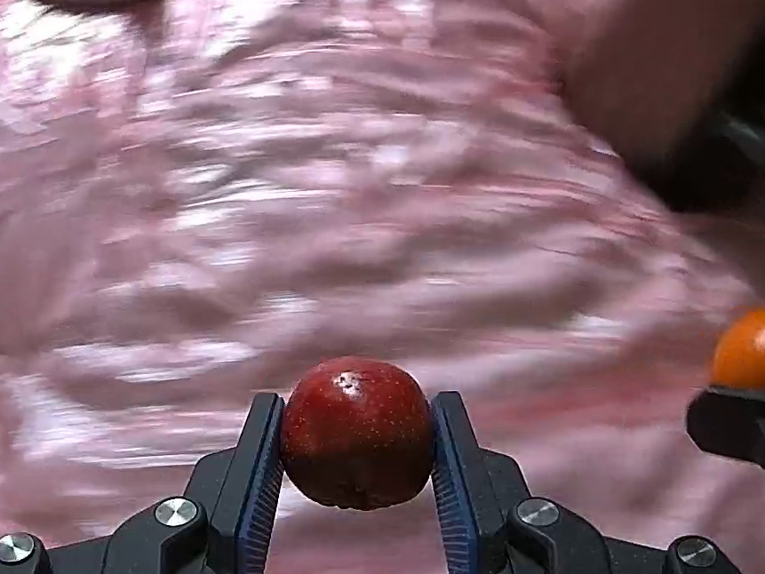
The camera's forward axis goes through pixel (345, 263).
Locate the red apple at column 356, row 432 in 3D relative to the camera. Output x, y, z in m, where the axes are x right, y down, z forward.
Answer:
(0.001, 0.032, 0.101)
